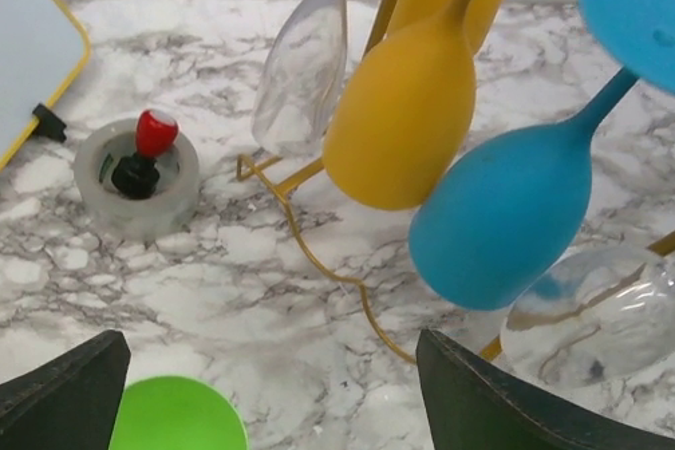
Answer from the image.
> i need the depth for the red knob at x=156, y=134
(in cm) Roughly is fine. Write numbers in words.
Forty-six centimetres.
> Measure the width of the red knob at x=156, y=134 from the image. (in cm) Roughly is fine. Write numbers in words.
Three centimetres.
